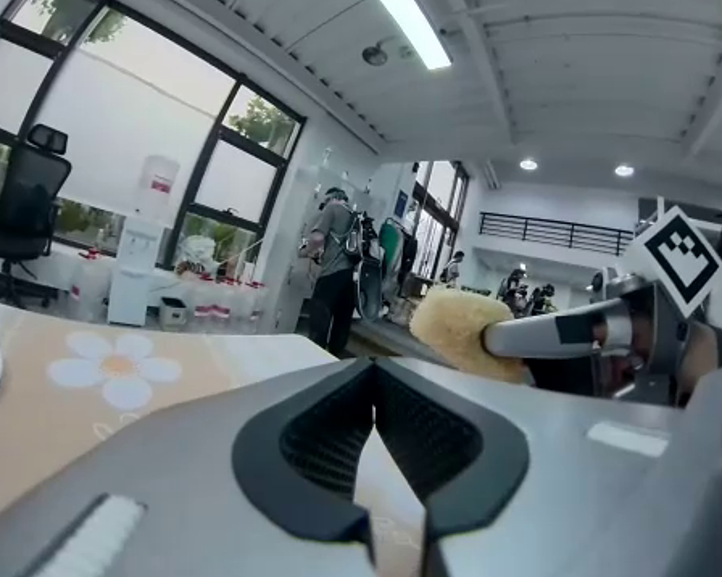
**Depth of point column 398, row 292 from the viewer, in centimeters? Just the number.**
408.2

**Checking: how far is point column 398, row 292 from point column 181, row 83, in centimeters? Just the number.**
404.8

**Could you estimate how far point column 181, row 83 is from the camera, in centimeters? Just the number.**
154.9

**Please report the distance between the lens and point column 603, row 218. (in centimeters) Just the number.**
395.1

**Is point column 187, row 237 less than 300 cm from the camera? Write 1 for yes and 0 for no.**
1

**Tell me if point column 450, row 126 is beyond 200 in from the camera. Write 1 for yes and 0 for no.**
0

